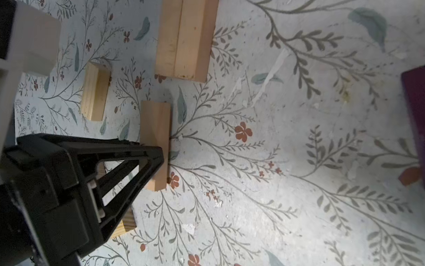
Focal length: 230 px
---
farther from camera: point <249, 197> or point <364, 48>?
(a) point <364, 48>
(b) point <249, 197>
(b) point <249, 197>
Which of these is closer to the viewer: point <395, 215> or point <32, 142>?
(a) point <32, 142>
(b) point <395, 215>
(b) point <395, 215>
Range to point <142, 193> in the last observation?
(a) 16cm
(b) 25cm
(b) 25cm
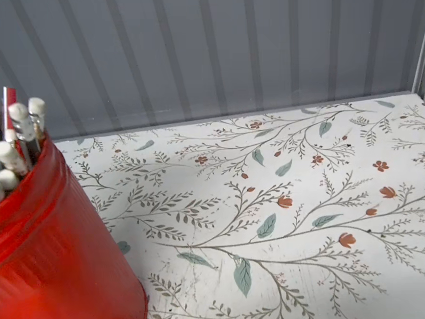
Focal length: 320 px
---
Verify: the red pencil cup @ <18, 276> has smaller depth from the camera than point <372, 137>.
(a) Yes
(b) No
(a) Yes
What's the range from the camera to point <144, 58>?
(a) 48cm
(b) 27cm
(a) 48cm
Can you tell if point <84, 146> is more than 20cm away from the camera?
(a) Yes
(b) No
(a) Yes
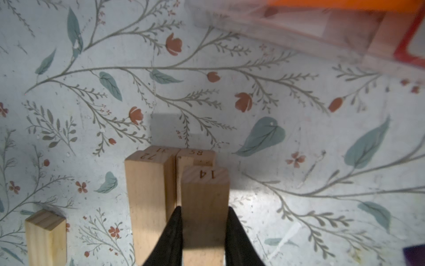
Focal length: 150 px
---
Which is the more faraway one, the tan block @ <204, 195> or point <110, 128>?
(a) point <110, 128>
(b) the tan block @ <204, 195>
(a) point <110, 128>
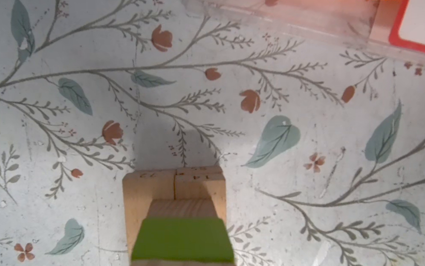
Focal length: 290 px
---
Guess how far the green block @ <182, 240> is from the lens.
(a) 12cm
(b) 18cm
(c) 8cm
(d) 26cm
(c) 8cm
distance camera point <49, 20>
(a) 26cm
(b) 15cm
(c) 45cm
(b) 15cm
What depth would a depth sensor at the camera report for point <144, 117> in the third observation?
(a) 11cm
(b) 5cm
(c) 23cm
(a) 11cm
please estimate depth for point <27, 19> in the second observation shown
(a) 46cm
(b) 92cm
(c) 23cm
(a) 46cm
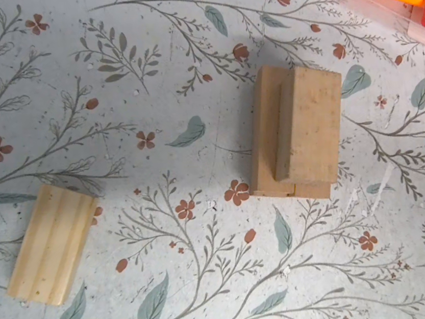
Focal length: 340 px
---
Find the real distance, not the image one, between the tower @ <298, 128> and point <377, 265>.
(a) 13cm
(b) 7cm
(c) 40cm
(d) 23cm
(a) 13cm
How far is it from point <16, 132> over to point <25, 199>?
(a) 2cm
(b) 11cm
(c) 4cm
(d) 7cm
(c) 4cm
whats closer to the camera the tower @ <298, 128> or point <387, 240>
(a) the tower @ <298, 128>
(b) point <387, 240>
(a) the tower @ <298, 128>
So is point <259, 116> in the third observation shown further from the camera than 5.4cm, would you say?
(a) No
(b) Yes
(b) Yes
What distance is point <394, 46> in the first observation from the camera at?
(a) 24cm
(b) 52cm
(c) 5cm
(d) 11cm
(d) 11cm
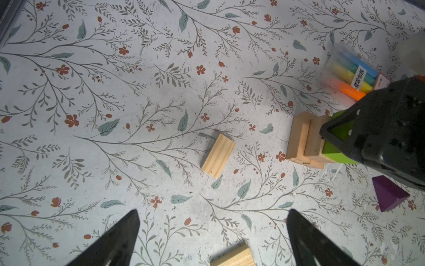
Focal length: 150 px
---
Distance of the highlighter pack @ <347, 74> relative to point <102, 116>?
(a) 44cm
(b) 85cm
(a) 44cm
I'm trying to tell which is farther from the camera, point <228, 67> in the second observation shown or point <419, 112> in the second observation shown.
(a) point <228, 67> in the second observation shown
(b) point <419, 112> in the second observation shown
(a) point <228, 67> in the second observation shown
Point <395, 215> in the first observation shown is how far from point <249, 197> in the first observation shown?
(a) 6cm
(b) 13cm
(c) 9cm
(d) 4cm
(c) 9cm
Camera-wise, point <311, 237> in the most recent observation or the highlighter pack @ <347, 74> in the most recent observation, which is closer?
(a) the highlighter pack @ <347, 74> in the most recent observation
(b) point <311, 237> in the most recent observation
(b) point <311, 237> in the most recent observation
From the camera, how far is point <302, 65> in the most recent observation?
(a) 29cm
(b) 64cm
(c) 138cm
(a) 29cm
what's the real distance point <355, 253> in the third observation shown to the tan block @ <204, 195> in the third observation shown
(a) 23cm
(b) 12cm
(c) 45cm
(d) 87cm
(b) 12cm
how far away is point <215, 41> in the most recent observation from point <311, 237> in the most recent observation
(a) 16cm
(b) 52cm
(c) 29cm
(c) 29cm
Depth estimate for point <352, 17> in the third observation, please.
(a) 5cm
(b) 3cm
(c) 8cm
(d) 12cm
(c) 8cm
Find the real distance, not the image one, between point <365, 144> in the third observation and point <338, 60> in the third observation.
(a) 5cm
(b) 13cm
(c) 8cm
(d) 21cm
(a) 5cm
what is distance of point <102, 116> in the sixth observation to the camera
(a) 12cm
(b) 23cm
(b) 23cm
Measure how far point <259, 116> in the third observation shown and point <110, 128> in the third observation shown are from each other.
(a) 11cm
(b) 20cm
(a) 11cm
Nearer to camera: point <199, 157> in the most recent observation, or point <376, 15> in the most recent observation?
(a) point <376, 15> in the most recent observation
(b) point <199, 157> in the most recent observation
(b) point <199, 157> in the most recent observation
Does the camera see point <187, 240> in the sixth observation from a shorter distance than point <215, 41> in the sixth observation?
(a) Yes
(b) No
(a) Yes
